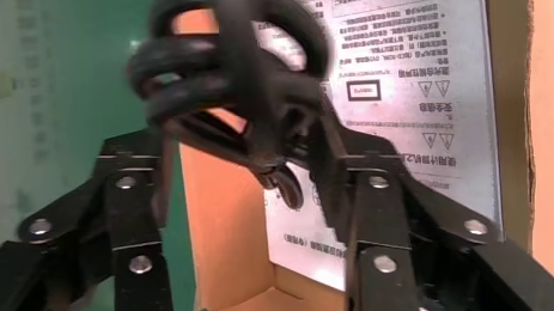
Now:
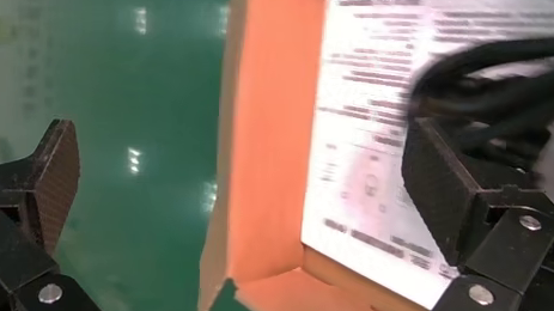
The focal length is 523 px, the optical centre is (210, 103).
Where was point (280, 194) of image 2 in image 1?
[234, 214]
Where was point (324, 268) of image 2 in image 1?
[290, 278]
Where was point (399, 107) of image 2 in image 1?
hidden
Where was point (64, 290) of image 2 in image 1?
on the gripper
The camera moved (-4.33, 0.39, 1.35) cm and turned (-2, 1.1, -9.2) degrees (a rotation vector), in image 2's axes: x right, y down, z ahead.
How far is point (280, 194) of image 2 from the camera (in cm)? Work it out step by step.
Same point in image 1: (234, 214)
Lens distortion: small
With the camera's turn undone = (234, 214) rotated by (2, -1.1, 9.2) degrees = (207, 197)
Disparity in x = 207 - 280 = -73 px
Pixels from centre = 207 - 210 = -3 px
Depth = (focal length * move right - pixels from centre * move ahead) / disparity = (523 * (-4.33) - (-3) * 1.35) / (-73) = (-2264.59 - (-4.05)) / (-73) = -2260.54 / (-73) = 31.0 cm
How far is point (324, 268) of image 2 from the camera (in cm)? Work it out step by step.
Same point in image 1: (290, 278)
Lens distortion: small
With the camera's turn undone = (290, 278) rotated by (2, -1.1, 9.2) degrees = (252, 267)
Disparity in x = 252 - 324 = -72 px
Pixels from centre = 252 - 210 = 42 px
Depth = (focal length * move right - pixels from centre * move ahead) / disparity = (523 * (-4.33) - 42 * 1.35) / (-72) = (-2264.59 - 56.7) / (-72) = -2321.29 / (-72) = 32.2 cm
